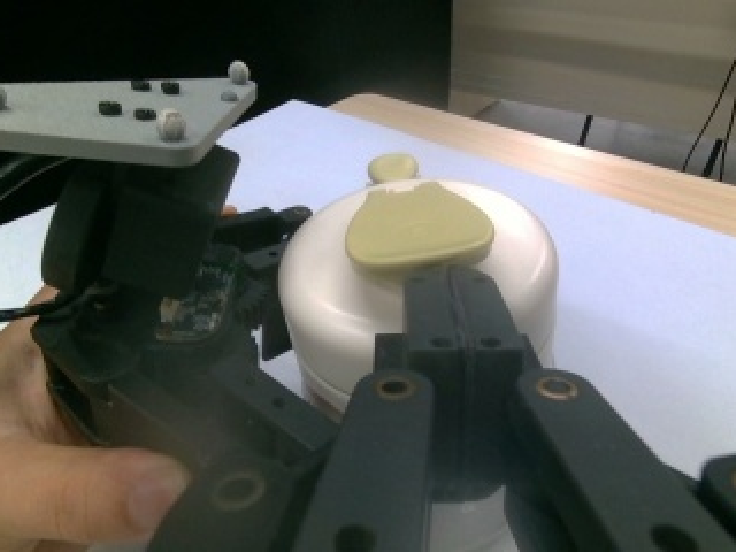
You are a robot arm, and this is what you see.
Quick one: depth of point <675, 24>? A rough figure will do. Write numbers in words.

one hundred fourteen centimetres

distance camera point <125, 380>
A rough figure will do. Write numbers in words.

twelve centimetres

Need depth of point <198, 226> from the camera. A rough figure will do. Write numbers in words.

twelve centimetres

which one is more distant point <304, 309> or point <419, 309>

point <304, 309>

